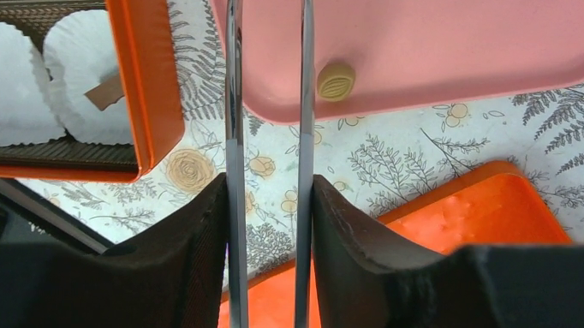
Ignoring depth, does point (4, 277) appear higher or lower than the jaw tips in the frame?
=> Lower
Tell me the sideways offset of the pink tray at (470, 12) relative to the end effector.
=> Right 11.1 cm
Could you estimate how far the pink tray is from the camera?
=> 20.6 cm
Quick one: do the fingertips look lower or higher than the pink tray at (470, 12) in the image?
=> Lower
